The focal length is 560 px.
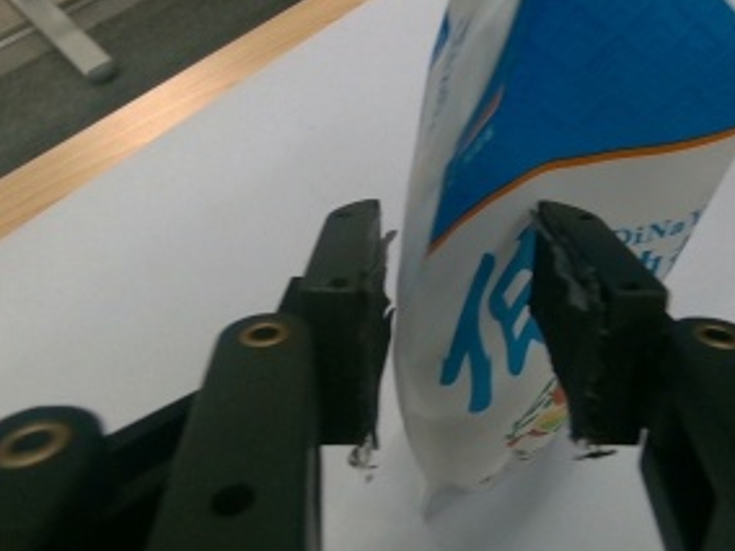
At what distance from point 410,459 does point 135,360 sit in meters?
0.115

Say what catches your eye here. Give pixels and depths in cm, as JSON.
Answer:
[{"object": "wooden edge strip", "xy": [133, 133], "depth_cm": 31.7}]

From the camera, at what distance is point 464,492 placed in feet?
0.650

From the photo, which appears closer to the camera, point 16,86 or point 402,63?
point 402,63

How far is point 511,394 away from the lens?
0.144 meters

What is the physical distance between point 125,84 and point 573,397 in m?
1.425

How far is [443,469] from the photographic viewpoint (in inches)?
6.16

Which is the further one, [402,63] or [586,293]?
[402,63]

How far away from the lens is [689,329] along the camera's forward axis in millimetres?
73

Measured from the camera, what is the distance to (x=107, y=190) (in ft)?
0.907

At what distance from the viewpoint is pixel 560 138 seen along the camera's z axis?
112 millimetres

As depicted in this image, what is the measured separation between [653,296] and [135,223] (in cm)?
24.1

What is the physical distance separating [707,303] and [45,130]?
1.353 metres

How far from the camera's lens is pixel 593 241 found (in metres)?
0.090

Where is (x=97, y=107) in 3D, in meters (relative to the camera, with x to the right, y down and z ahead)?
(-0.591, -0.371, 1.274)

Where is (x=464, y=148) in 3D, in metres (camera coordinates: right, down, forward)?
(0.019, -0.024, 0.105)

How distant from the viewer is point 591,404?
0.081 meters

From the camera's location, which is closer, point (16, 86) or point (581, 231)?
point (581, 231)
